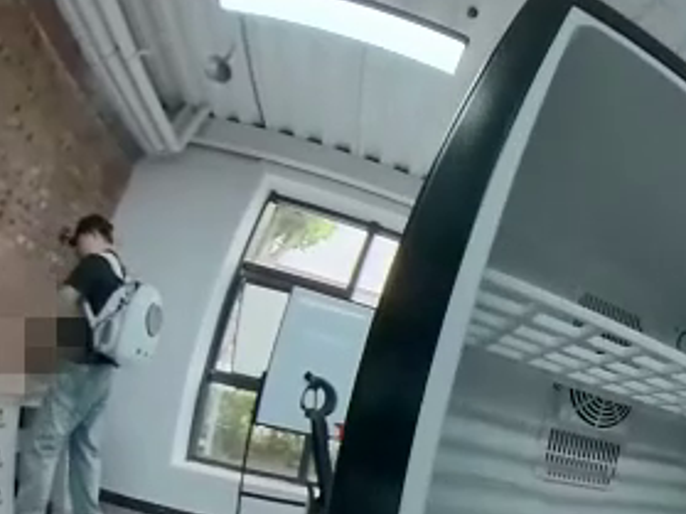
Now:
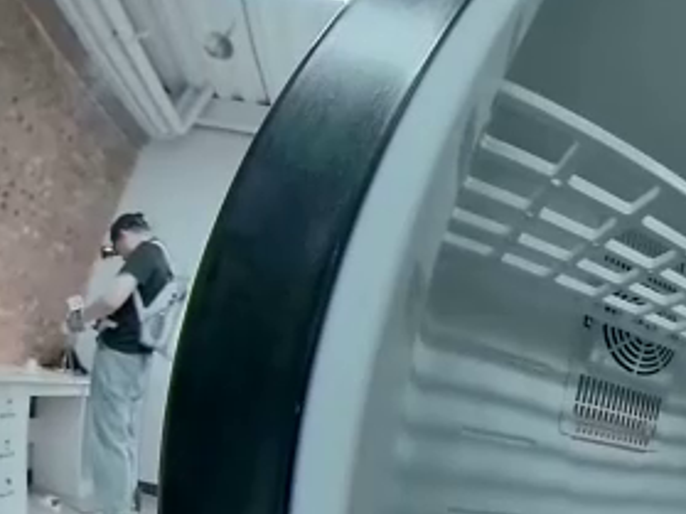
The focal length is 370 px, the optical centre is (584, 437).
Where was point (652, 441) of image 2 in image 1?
[612, 481]
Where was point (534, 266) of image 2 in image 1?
[514, 353]
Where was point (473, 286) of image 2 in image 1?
[464, 362]
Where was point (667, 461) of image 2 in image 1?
[625, 497]
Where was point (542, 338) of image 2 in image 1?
[520, 401]
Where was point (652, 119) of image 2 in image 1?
[610, 222]
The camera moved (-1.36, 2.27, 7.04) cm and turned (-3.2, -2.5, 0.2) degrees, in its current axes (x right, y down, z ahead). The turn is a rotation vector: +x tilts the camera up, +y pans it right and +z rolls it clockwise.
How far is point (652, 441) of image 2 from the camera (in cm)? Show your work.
Match in image 1: (612, 481)
Lens distortion: small
With the camera's turn undone = (612, 481) rotated by (3.2, 2.5, -0.2) degrees = (628, 460)
Shift in x = 628 - 652 = -24 px
Pixels from centre = 628 - 584 = 44 px
Depth = (focal length × move right - pixels from centre × move ahead) / shift = (370 × (-1.36) - 44 × 7.04) / (-24) = (-503.2 - 309.76) / (-24) = -812.96 / (-24) = 33.9 cm
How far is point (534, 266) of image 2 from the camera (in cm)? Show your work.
Match in image 1: (514, 353)
Lens distortion: too large to triangulate
Estimated depth ≈ 20.9 cm
